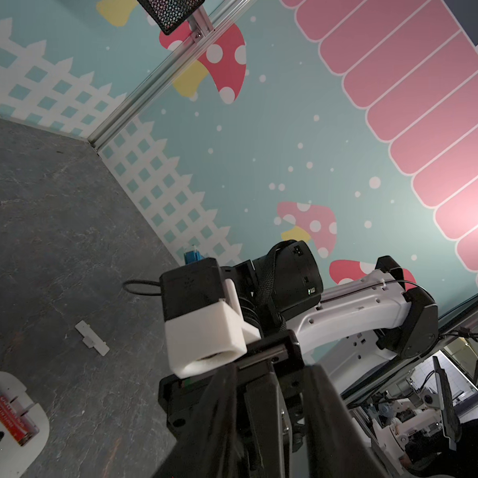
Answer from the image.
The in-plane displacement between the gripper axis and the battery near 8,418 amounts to 22.9 cm left and 15.8 cm down.
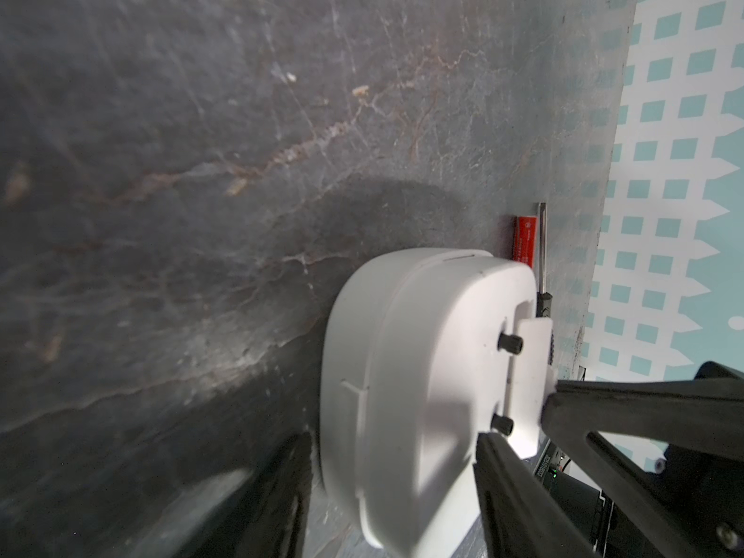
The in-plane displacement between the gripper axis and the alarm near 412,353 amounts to 0.6 cm right and 3.5 cm up.
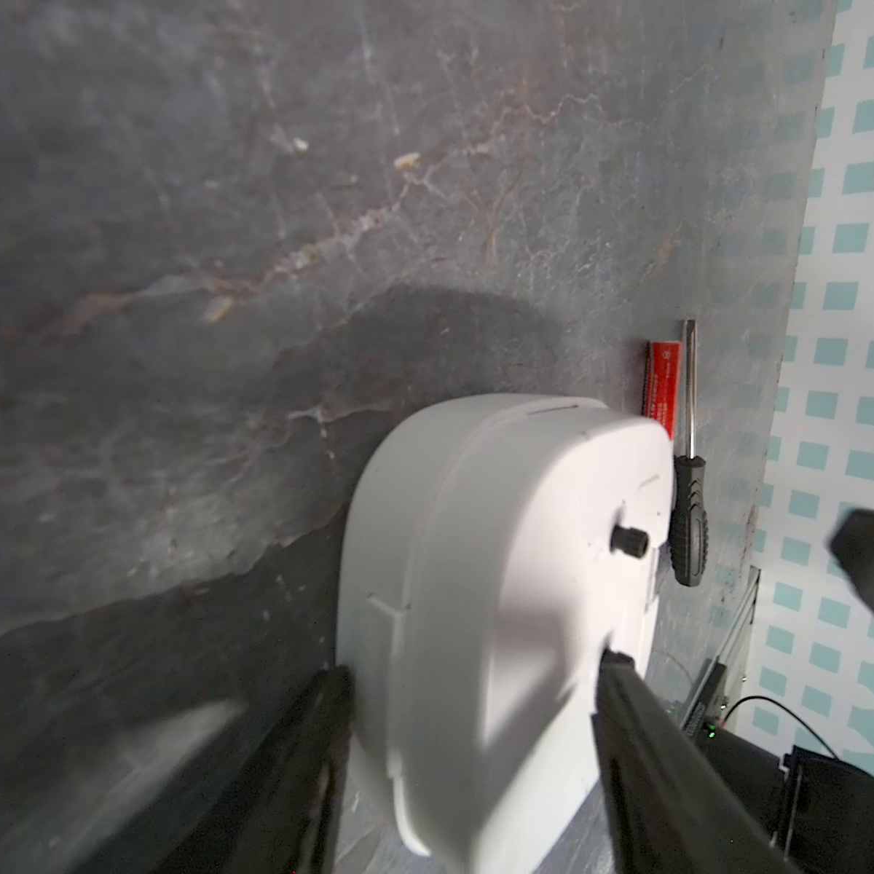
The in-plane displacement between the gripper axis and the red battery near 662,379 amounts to 8.6 cm right and 0.8 cm up.
